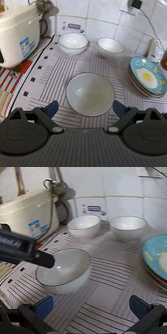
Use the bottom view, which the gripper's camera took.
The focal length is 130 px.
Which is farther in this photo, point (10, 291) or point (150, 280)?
point (10, 291)

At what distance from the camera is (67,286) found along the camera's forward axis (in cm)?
22.5

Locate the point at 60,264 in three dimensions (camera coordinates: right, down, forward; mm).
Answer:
(-54, 33, 312)

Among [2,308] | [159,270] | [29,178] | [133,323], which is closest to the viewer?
[2,308]

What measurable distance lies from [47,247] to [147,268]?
1.163 feet

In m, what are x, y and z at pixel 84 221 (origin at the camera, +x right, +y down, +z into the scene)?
(0.002, -0.110, 0.491)

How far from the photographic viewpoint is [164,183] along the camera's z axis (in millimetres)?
324

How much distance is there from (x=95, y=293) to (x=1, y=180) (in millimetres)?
1106

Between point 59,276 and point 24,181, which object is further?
point 24,181

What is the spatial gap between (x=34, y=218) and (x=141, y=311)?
0.47 m

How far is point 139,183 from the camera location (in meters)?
0.37

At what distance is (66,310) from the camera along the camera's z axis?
9.03 inches

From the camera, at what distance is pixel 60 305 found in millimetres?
244

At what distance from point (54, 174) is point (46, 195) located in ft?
0.46

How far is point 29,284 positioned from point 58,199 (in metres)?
0.39

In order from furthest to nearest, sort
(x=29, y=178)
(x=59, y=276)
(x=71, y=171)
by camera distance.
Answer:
(x=29, y=178), (x=71, y=171), (x=59, y=276)

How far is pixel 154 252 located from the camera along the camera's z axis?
0.28m

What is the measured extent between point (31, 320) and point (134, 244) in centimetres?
36.5

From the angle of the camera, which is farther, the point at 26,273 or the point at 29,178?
the point at 29,178

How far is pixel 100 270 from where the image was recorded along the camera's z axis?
30.7 centimetres

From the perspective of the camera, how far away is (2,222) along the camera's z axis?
1.460ft

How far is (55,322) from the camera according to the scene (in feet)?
0.69

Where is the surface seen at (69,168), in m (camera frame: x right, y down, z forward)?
(-0.063, -0.356, 0.483)
